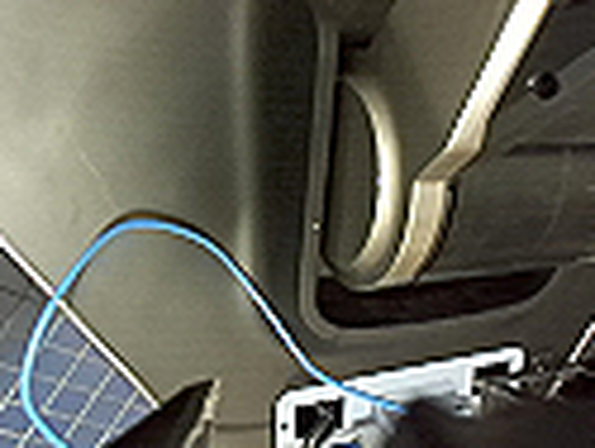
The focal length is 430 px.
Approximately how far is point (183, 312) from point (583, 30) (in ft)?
0.77

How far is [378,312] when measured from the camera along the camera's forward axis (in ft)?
0.99

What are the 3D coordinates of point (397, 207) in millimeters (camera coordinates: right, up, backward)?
(46, 8, -200)

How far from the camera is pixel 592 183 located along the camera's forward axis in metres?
0.22

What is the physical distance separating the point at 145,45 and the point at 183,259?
12.1cm

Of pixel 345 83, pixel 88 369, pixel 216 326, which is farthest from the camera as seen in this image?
pixel 88 369

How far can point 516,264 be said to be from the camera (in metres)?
0.24

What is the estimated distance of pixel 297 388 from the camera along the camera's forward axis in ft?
1.00

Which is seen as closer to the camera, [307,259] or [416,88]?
[416,88]

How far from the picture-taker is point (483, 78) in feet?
0.52

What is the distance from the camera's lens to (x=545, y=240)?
22.8cm

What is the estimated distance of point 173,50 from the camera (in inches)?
9.04

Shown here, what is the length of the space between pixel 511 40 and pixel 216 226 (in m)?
0.18

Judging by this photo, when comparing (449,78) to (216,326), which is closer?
(449,78)

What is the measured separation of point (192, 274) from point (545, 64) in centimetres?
20.3

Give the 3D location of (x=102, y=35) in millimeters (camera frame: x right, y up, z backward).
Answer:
(-101, 97, -216)

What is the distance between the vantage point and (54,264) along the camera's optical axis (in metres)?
0.23

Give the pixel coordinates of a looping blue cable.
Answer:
(145, 226)
